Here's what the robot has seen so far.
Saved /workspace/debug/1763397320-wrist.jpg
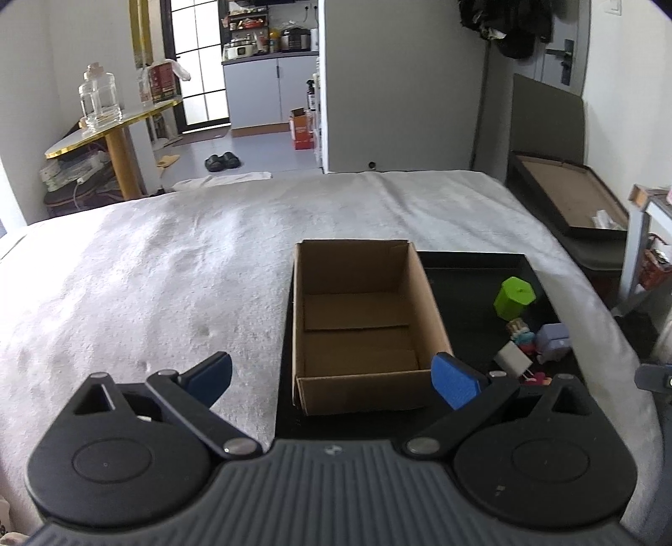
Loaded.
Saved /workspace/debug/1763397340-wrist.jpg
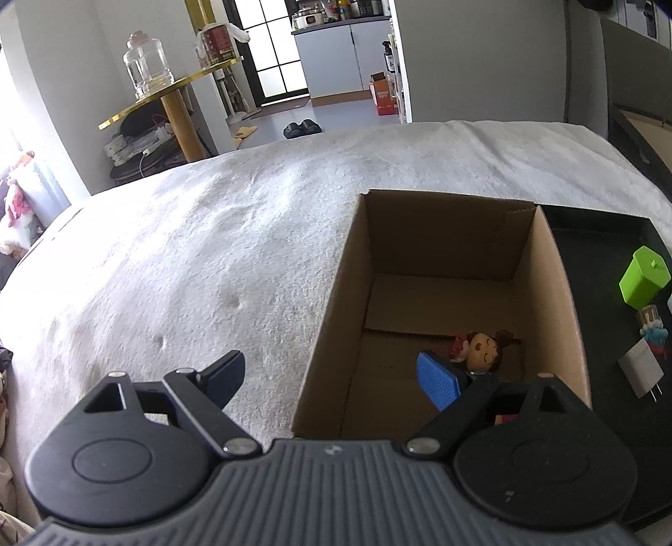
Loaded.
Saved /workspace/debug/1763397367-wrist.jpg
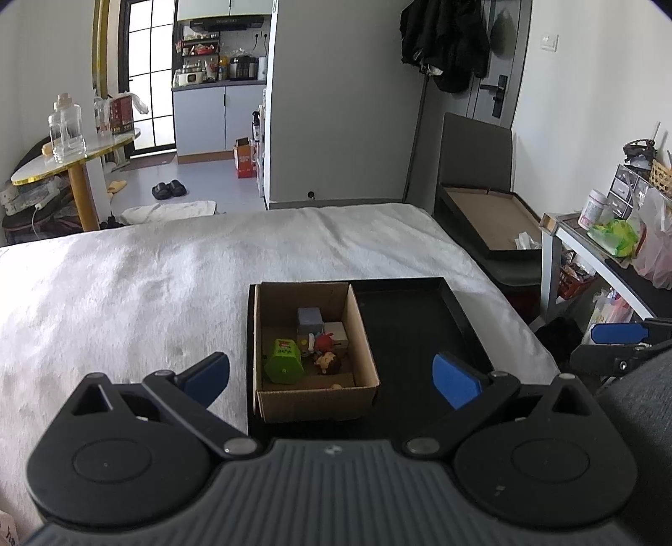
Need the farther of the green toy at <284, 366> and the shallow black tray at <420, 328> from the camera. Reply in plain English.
the shallow black tray
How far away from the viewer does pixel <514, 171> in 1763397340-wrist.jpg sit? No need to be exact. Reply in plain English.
Looks like 16 in.
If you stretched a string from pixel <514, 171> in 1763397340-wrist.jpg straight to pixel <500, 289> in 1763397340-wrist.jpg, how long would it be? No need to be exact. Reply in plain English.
Around 11 in, point to point.
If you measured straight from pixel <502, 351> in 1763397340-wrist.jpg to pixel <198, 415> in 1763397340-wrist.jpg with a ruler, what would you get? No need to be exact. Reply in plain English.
approx 8 in
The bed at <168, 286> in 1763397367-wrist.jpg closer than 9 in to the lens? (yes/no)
no
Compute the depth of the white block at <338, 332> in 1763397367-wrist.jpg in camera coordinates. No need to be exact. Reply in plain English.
19 in.
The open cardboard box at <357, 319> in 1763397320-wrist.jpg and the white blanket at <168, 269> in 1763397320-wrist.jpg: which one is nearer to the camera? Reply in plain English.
Pretty sure it's the open cardboard box.
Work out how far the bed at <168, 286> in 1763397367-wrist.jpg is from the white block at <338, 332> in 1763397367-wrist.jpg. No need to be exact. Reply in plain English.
They're about 14 in apart.
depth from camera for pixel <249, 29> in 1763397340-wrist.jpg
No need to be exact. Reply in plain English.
85 in.
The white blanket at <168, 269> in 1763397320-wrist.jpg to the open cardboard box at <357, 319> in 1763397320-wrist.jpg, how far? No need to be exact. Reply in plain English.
Roughly 14 in in a straight line.
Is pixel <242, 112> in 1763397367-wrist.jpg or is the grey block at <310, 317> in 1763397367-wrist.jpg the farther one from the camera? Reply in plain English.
Pixel <242, 112> in 1763397367-wrist.jpg lies farther out.
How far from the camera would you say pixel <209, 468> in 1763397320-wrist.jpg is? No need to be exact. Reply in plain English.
Close to 2 in.
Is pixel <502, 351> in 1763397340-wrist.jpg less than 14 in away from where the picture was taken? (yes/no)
yes
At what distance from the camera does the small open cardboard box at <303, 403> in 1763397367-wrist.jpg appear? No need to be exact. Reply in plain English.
Approximately 14 in.
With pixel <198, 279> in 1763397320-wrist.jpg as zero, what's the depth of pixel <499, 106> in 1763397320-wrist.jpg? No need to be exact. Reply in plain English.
It's 30 in deeper.
